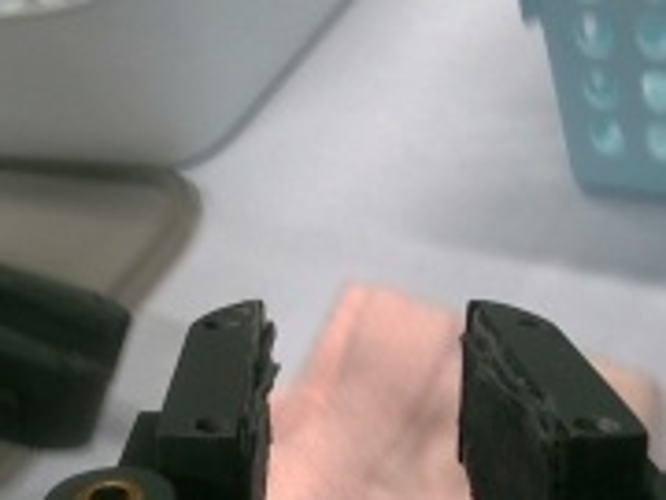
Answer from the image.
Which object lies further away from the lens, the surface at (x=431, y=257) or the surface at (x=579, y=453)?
surface at (x=431, y=257)

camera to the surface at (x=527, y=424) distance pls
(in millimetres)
80

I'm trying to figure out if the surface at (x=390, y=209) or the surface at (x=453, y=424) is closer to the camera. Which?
surface at (x=453, y=424)

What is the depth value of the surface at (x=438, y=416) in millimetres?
195

